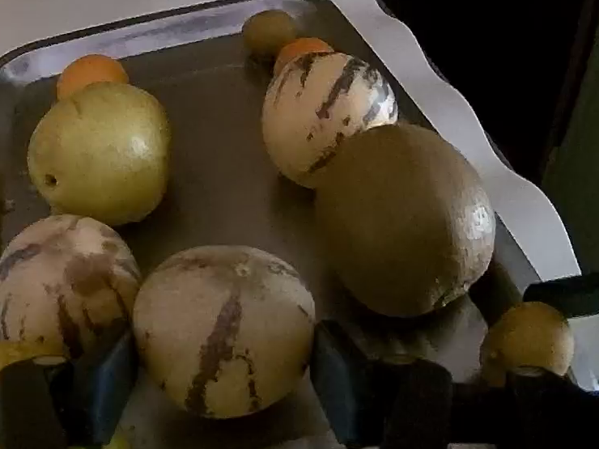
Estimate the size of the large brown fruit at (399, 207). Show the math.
Actual size ≈ 6.0 cm
Edges: (367, 130), (440, 306)
Apparent size = √((440 − 367)² + (306 − 130)²) = 191 px
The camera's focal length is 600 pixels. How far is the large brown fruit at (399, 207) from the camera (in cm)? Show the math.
Depth = focal length × actual size / apparent size = 600 × 6.0 / 191 = 18.8 cm
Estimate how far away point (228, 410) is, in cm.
14.5
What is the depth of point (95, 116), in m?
0.209
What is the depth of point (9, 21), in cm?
38.7
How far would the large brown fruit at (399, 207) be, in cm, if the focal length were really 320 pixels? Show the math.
Depth = focal length × actual size / apparent size = 320 × 6.0 / 191 = 10.1 cm
